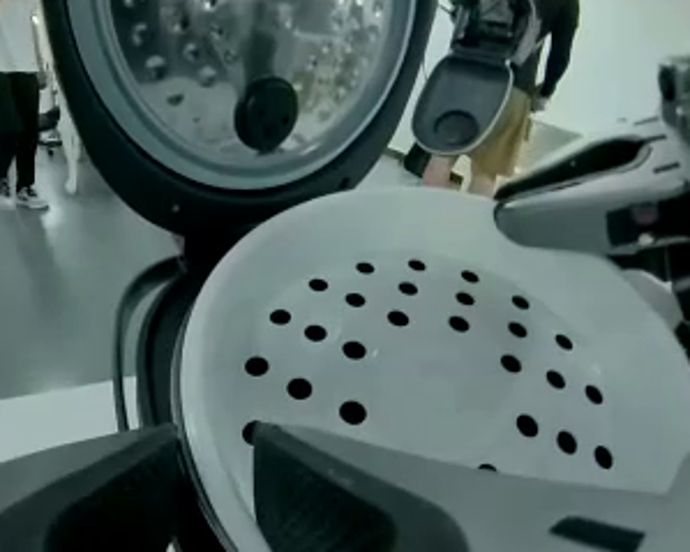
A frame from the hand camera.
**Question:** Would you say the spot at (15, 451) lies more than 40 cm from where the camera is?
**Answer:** Nope

